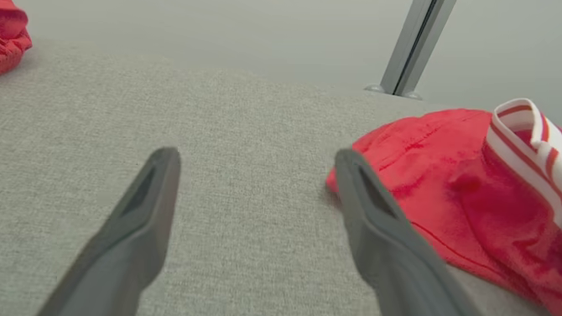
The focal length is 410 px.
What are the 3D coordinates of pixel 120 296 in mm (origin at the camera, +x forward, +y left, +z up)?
(69, 27, -23)

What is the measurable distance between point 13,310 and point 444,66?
0.70 m

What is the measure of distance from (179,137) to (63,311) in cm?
22.2

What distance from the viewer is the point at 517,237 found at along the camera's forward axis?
22.6 cm

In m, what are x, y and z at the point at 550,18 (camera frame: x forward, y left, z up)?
(0.653, -0.437, 0.225)

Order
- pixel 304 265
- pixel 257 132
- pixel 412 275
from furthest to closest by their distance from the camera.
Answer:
1. pixel 257 132
2. pixel 304 265
3. pixel 412 275

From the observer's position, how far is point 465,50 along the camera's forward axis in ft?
2.25

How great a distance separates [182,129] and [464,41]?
22.39 inches

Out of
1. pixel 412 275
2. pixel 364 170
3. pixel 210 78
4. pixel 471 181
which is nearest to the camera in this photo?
pixel 412 275

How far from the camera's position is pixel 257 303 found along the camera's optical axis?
19.3 cm

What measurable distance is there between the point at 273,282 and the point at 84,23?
0.62 metres

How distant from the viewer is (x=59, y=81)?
31.5 cm

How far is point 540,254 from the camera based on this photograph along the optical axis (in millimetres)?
213

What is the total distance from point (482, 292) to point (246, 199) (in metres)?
0.14

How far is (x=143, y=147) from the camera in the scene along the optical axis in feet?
0.86

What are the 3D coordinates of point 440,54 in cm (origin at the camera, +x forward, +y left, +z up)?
(69.3, -27.1, 17.5)

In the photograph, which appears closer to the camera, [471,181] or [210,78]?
[471,181]

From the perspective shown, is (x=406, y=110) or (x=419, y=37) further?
(x=419, y=37)

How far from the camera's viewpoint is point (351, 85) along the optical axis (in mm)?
721

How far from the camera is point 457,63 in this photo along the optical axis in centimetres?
70.2

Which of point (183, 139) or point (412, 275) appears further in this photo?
point (183, 139)

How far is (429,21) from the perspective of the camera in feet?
2.21

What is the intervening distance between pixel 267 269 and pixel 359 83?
56.3 centimetres
